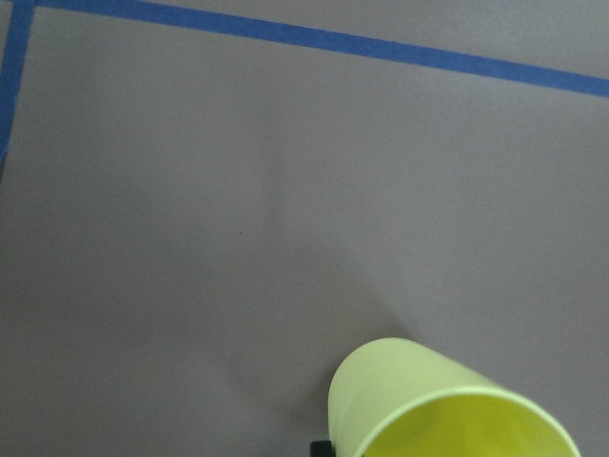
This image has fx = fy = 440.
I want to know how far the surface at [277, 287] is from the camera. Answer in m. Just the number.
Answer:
0.209
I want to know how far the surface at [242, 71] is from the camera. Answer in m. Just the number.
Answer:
0.213
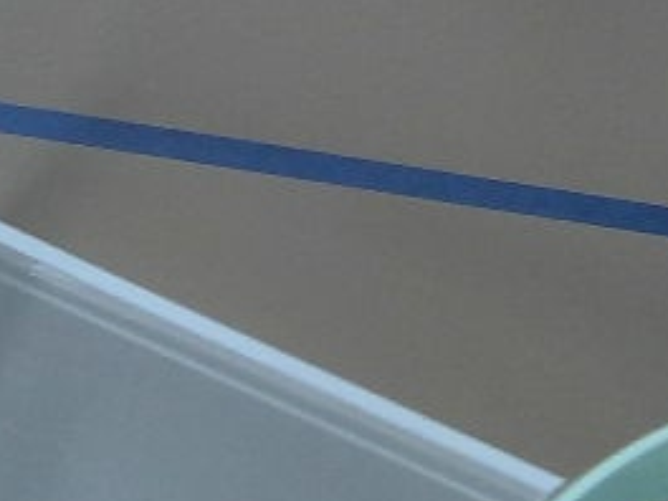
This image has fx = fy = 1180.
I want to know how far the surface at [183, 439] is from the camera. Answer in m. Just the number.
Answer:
0.383
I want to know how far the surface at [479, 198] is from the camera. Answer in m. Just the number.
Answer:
0.396
